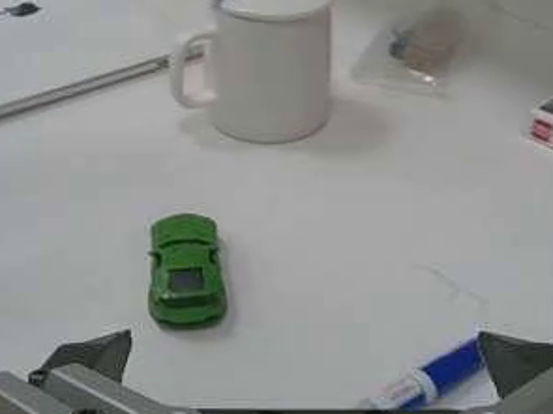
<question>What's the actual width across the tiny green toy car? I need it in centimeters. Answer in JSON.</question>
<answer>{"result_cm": 3.5}</answer>
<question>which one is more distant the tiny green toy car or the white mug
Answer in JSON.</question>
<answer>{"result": "white mug"}</answer>
